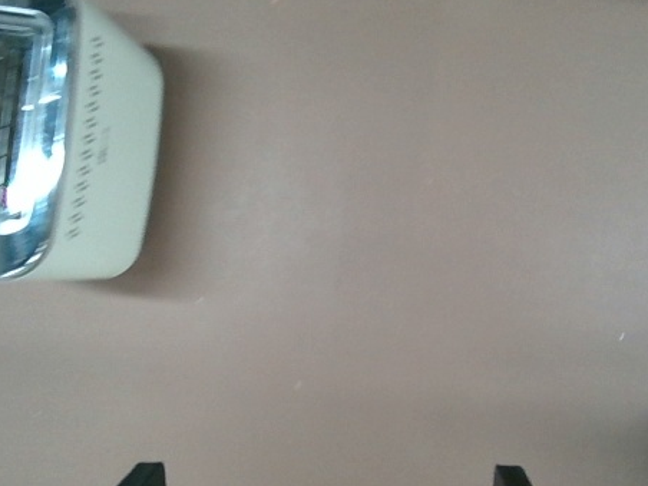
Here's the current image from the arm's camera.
Prompt: How far is the spot at (179, 397) from me, looking through this camera?
Response: 601 mm

Prompt: Camera-to-spot at (581, 59) range?
Response: 561 mm

Prompt: From the camera's point of view, is the spot at (250, 341) more than 300 mm away?
Response: yes

